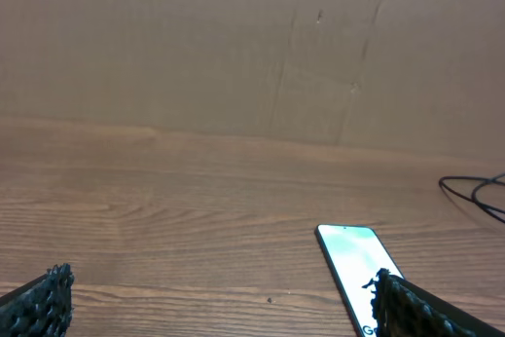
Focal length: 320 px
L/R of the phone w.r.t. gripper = Right
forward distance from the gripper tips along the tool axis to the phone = 21.8 cm
